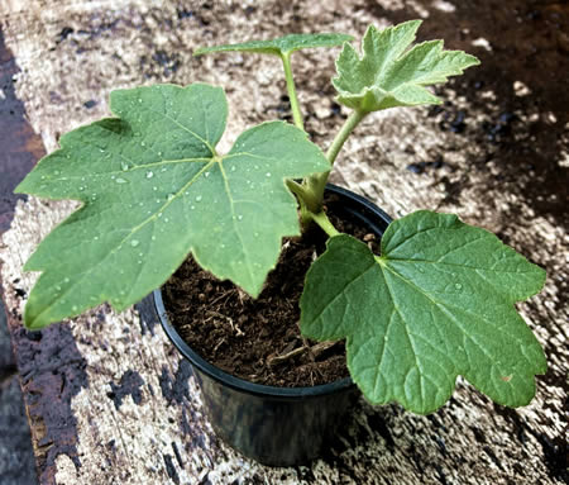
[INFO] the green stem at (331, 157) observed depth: 0.400 m
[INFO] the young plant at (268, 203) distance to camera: 0.350 m
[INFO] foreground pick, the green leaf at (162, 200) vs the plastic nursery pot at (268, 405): The green leaf
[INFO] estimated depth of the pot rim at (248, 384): 0.393 m
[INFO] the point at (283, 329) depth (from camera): 0.423 m
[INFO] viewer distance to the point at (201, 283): 0.433 m
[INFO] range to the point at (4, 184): 0.559 m
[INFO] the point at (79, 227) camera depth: 0.349 m
